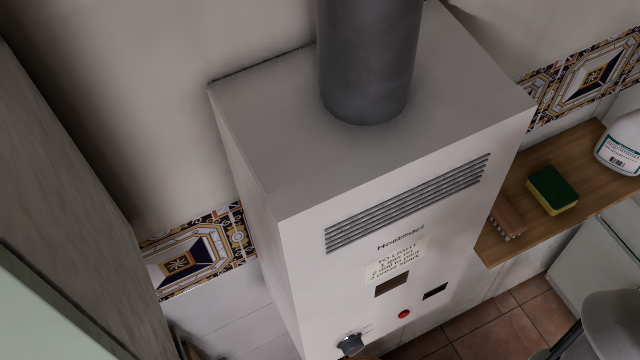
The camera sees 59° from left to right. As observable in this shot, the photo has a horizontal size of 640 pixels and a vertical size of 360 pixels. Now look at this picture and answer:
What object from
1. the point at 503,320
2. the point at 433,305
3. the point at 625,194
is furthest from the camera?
the point at 503,320

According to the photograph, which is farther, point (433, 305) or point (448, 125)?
point (433, 305)

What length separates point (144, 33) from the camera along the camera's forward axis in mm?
577

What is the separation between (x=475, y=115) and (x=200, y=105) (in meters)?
0.327

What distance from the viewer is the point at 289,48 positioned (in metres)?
0.690

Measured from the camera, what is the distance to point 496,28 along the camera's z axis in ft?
2.832

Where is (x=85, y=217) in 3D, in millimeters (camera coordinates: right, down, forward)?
(-214, 34, 516)

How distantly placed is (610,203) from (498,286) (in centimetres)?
115.9

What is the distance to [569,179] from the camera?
1.230 metres

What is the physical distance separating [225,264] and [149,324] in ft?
1.446

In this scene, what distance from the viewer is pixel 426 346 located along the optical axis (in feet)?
7.469

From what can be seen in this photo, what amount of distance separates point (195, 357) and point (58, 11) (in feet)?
3.028

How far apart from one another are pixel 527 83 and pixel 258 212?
2.015 ft

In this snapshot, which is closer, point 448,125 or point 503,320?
point 448,125

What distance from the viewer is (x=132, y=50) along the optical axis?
0.586 meters

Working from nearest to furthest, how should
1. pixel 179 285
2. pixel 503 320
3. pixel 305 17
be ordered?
1. pixel 305 17
2. pixel 179 285
3. pixel 503 320

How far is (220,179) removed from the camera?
0.834m

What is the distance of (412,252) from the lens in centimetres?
81.7

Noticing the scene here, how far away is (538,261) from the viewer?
2.242 meters

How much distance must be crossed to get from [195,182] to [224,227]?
151mm

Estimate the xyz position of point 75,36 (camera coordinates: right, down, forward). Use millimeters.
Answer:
(-235, -138, 544)

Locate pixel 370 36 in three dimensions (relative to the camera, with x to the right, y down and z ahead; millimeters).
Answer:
(46, -130, 512)

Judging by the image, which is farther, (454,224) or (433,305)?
(433,305)
